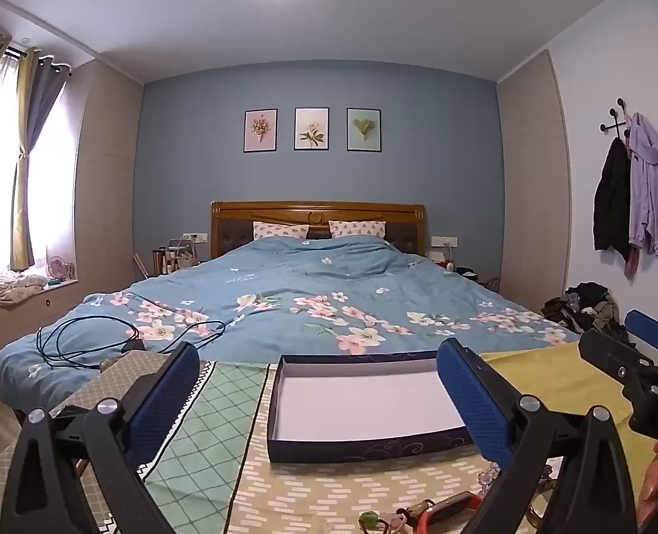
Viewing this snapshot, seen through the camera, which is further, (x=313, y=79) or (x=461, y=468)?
(x=313, y=79)

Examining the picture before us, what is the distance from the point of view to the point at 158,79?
2238mm

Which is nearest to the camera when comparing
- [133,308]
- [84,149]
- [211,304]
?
[133,308]

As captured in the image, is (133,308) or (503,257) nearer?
(133,308)

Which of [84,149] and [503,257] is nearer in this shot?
[84,149]

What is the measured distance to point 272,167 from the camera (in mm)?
2416

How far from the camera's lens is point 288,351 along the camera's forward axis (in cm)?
61.4

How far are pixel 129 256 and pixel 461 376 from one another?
10.165 feet

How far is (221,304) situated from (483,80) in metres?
3.082

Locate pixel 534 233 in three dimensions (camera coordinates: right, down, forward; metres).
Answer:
(1.699, -0.263, 2.005)

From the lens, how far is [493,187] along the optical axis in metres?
2.429

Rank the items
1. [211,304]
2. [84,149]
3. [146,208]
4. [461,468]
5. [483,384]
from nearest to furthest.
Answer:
1. [483,384]
2. [461,468]
3. [211,304]
4. [84,149]
5. [146,208]

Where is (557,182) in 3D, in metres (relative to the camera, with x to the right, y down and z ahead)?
(1.717, -0.612, 1.656)

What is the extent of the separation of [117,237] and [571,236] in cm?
374.2

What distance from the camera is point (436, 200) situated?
2.455m

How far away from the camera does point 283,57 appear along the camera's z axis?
2203mm

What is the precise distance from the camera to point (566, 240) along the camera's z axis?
1610 mm

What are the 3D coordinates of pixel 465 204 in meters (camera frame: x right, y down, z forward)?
(1.251, -0.556, 2.460)

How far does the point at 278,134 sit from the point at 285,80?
544 mm

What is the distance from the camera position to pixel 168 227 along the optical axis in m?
2.489

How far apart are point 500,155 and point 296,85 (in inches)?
80.38

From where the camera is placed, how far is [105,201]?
2021 millimetres

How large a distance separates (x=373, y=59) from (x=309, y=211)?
1574 millimetres
